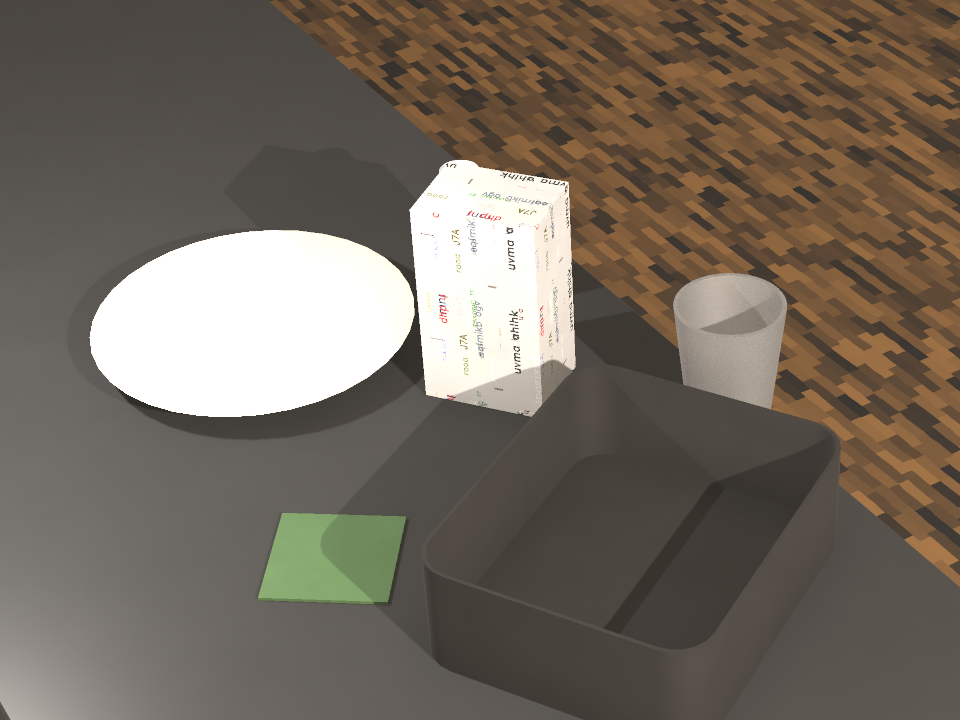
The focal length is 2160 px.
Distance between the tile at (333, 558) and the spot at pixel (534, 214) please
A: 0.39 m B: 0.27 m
B
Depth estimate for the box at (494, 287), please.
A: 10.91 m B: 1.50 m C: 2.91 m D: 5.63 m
B
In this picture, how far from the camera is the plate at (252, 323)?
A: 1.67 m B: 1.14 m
A
